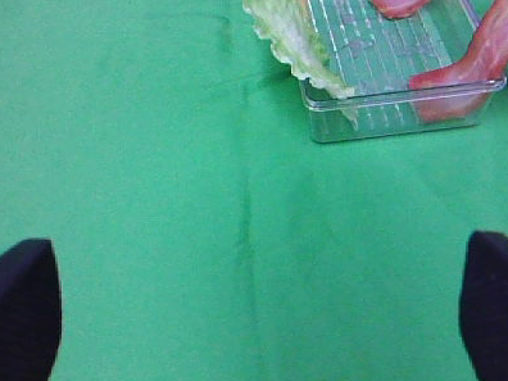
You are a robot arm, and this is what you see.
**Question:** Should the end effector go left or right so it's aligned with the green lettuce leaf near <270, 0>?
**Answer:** right

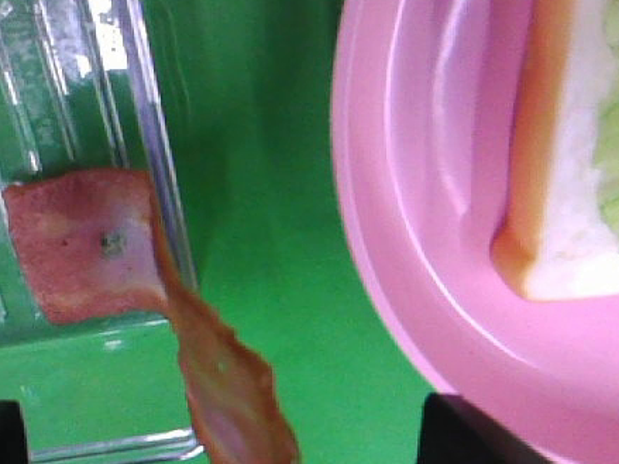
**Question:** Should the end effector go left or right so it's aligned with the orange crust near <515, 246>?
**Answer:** right

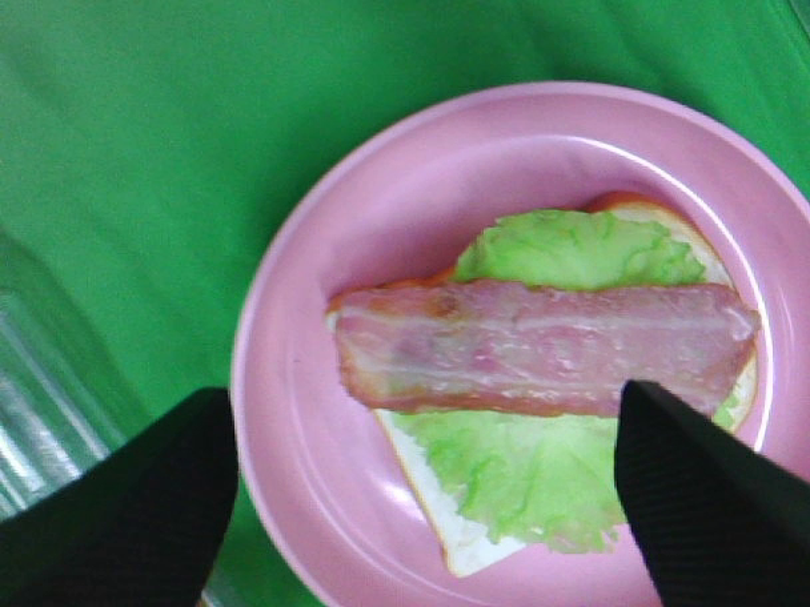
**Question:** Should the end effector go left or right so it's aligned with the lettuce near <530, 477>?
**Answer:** right

